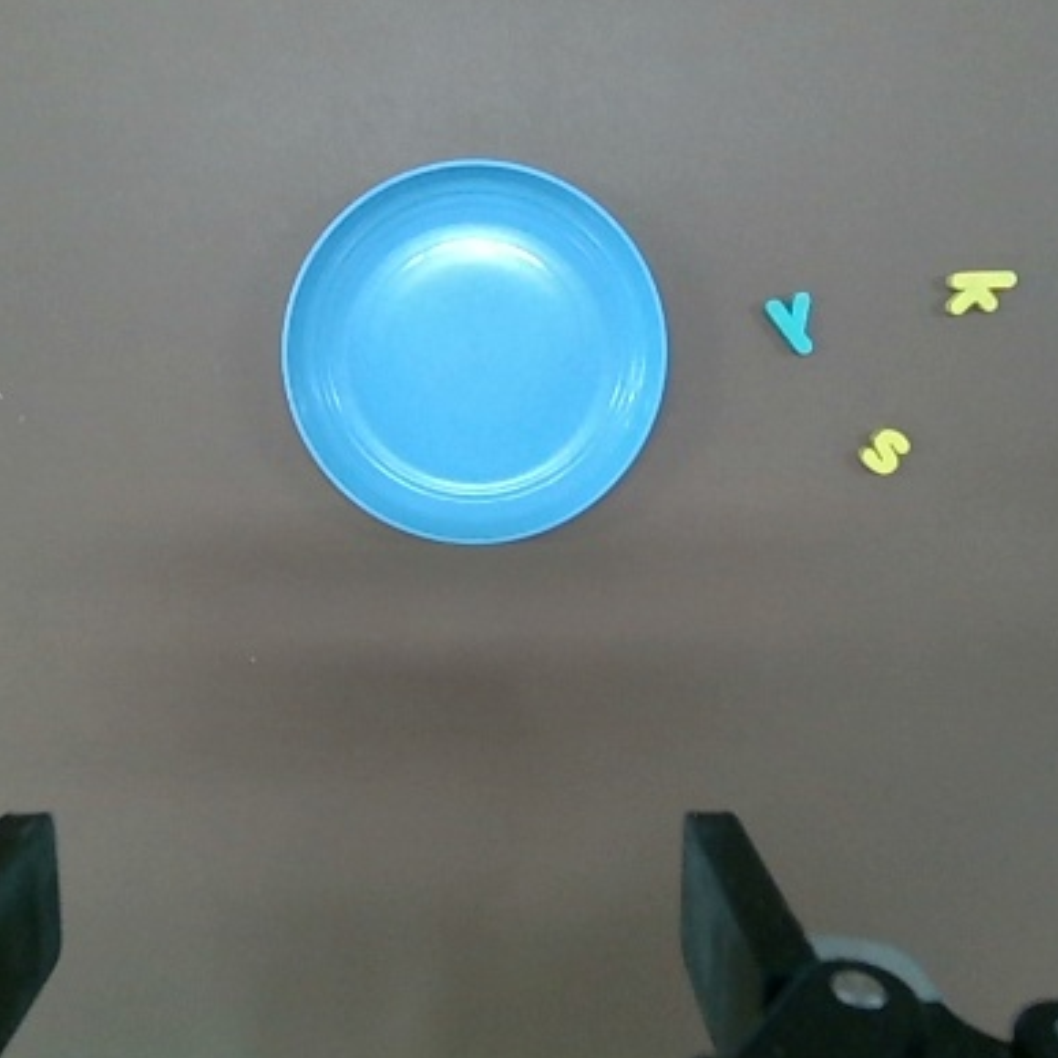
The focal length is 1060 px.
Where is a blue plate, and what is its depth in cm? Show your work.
Location: (477, 340)
Edges: (282, 352), (665, 352)
Size in the image = 665 - 282 = 383 px
True size ≈ 19.6 cm
Distance = focal length * true size / size in the image = 1060 * 19.6 / 383 = 54.2 cm
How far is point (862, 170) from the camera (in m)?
0.549
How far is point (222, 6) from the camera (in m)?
0.544
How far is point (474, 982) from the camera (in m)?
0.623
